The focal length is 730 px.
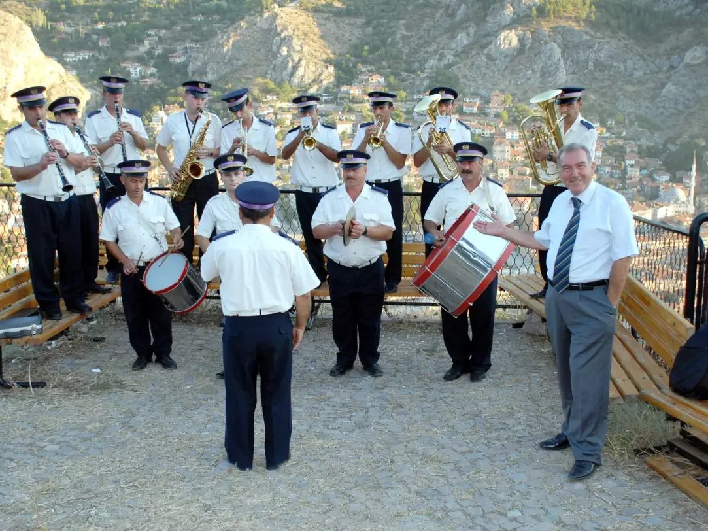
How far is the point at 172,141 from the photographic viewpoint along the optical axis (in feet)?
25.2

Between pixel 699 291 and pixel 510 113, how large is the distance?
3901cm

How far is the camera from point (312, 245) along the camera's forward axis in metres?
7.52

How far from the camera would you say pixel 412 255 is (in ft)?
25.7

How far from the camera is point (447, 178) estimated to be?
698 centimetres

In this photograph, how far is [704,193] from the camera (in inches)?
1378

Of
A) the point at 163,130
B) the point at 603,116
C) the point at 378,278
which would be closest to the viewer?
the point at 378,278

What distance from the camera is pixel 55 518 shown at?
12.9ft

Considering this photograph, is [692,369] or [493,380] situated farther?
[493,380]

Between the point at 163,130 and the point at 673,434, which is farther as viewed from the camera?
the point at 163,130

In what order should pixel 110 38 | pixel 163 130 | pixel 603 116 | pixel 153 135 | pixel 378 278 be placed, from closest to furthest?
pixel 378 278
pixel 163 130
pixel 153 135
pixel 603 116
pixel 110 38

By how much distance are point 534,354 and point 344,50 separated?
47749 mm

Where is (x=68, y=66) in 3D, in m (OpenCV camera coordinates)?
(-21.86, -15.27, 55.48)

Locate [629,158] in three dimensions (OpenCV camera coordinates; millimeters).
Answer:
(13837, -5361, 36470)

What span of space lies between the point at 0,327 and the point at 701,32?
57.9 m

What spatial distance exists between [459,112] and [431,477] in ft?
148

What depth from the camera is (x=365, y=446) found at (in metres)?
4.87

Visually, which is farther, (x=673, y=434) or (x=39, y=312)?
(x=39, y=312)

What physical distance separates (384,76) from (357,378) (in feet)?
147

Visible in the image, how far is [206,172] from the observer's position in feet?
25.0

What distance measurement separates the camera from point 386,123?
7.09m

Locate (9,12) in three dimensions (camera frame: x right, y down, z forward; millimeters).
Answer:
(-27259, -20041, 57192)

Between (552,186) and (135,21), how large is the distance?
2330 inches
